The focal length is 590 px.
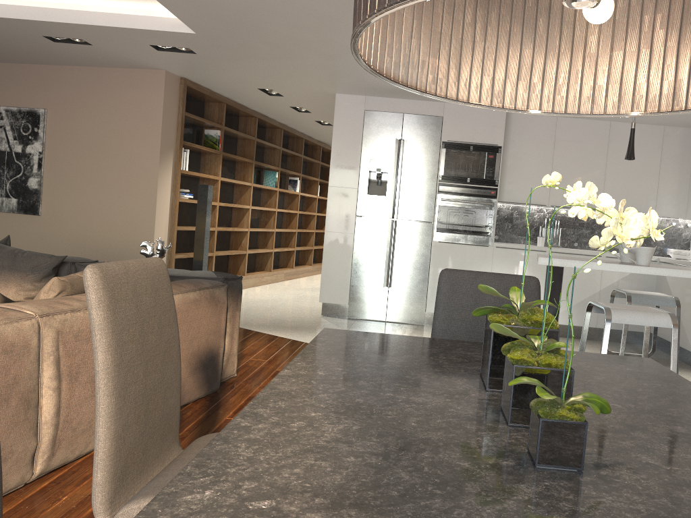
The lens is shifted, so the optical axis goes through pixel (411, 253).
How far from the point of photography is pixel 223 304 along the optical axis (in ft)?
11.5

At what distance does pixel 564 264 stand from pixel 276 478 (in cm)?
265

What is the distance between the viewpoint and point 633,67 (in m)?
1.04

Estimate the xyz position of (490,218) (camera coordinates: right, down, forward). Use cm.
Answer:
(89, -38, 664)

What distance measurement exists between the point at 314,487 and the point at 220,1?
3.97m

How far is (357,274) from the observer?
22.0 ft

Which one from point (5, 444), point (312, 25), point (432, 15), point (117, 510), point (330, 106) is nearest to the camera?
point (432, 15)

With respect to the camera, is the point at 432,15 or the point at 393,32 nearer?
the point at 432,15

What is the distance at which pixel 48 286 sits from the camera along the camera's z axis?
261 centimetres

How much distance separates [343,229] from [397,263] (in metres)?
0.72

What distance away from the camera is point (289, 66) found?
5.59m

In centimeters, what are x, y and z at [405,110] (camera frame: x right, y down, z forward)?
(-5, -159, 660)

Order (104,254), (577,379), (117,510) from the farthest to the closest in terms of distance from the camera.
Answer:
1. (104,254)
2. (577,379)
3. (117,510)

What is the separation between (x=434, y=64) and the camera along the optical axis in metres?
1.13

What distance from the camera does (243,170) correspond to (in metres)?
8.38

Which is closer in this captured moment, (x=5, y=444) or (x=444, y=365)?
(x=444, y=365)

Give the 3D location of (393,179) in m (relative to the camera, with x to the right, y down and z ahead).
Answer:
(-0.20, -0.82, 6.63)

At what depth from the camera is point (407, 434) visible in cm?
100

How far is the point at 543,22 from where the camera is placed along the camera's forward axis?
86 cm

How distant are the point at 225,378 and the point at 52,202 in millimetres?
4121

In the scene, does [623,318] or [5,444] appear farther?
[623,318]

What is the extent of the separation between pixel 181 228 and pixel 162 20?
2.58m

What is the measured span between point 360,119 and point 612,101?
5532mm
